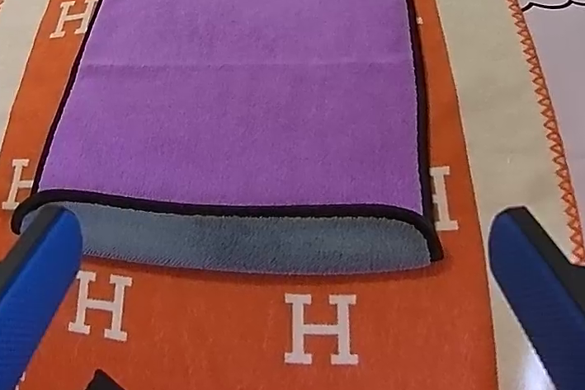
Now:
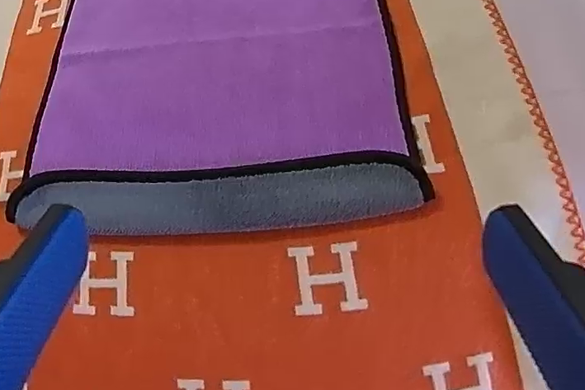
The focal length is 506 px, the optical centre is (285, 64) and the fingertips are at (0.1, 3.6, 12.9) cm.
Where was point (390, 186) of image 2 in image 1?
[397, 243]
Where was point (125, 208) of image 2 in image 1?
[127, 235]
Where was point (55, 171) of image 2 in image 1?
[63, 189]
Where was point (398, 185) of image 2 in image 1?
[406, 243]
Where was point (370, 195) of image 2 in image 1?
[376, 250]
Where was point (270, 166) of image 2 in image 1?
[276, 210]
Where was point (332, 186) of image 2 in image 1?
[337, 237]
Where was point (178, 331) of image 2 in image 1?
[168, 362]
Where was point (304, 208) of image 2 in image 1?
[306, 256]
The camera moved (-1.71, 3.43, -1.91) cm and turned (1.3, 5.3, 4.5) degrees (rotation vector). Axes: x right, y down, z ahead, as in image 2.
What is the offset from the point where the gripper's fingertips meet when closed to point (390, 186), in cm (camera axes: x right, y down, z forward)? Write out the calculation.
In image 1: (397, 243)
Lens distortion: too large to triangulate
Depth ≈ 31.4 cm
Right of the camera ≈ 6.8 cm
Down from the camera ≈ 7.8 cm
From the fingertips = (right, down, depth) − fingertips = (6.8, 7.8, 31.4) − (0.1, 3.6, 12.9) = (6.7, 4.2, 18.5) cm
Would closing now pinch that exact spot? no
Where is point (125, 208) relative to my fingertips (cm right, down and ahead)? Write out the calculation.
In image 1: (127, 235)
Lens distortion: too large to triangulate
Depth ≈ 32.2 cm
Right of the camera ≈ -10.9 cm
Down from the camera ≈ 9.7 cm
From the fingertips = (right, down, depth) − fingertips = (-10.9, 9.7, 32.2) − (0.1, 3.6, 12.9) = (-11.0, 6.1, 19.3) cm
Would closing now pinch that exact spot? no
